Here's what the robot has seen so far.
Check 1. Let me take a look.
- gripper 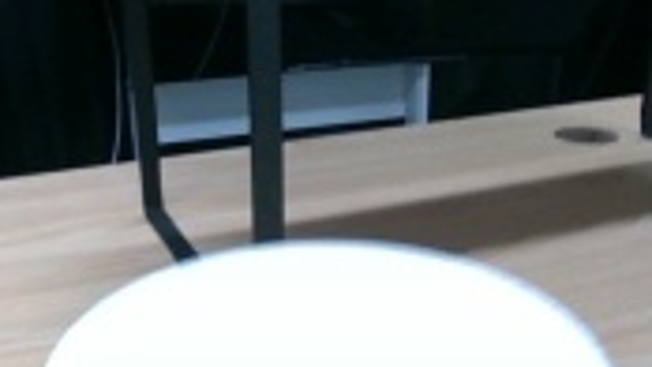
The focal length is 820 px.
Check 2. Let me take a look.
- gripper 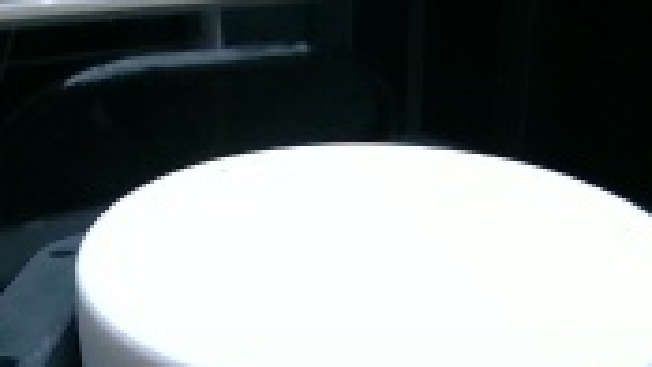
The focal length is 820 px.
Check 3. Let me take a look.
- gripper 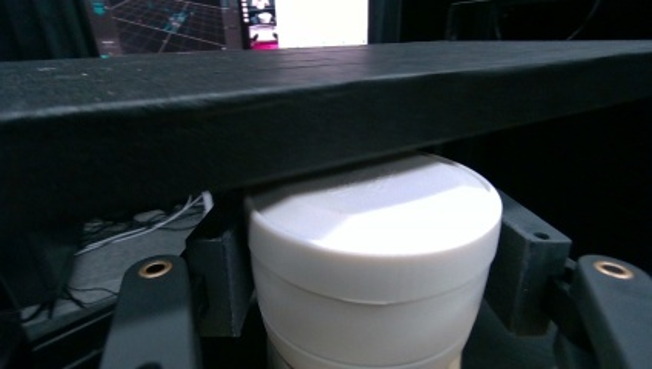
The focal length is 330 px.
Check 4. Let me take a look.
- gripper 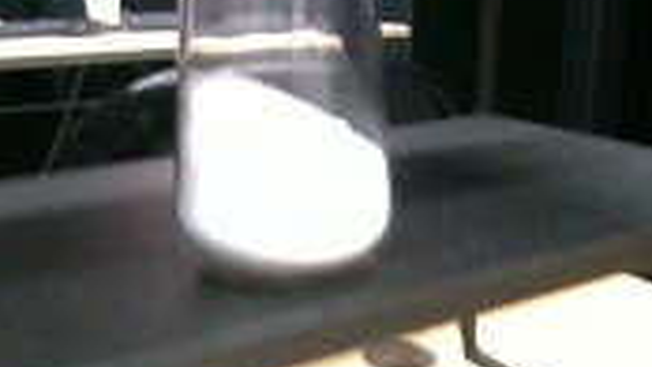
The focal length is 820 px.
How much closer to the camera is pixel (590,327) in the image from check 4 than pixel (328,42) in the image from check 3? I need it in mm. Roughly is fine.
1042 millimetres
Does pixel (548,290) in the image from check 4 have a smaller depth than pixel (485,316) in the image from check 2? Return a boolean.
false
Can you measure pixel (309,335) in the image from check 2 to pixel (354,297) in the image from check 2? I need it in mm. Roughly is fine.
7 millimetres
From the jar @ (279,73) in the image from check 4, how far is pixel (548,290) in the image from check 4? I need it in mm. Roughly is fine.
99 millimetres
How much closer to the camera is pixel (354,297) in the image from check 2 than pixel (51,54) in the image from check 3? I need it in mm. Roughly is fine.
1376 millimetres
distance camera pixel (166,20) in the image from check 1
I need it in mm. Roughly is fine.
1980 millimetres
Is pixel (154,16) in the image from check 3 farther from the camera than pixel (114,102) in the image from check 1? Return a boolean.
false
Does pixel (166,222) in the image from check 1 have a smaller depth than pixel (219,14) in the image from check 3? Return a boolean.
true
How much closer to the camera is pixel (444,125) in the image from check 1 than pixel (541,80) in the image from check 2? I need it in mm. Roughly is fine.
634 millimetres
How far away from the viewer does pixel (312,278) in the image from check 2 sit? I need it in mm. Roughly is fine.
72 millimetres
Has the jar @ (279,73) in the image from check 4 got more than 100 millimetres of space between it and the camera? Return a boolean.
true
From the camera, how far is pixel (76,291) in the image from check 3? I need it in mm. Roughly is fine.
544 millimetres
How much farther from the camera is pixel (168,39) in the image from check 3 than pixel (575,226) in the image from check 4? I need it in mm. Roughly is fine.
1164 millimetres
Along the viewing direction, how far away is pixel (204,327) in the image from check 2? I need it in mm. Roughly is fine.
64 millimetres
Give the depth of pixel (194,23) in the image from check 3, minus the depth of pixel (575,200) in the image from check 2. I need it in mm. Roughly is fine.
1360 millimetres
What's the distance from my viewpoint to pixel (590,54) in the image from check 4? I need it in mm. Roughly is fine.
1360 millimetres
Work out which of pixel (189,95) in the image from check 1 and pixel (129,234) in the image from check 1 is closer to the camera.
pixel (129,234) in the image from check 1
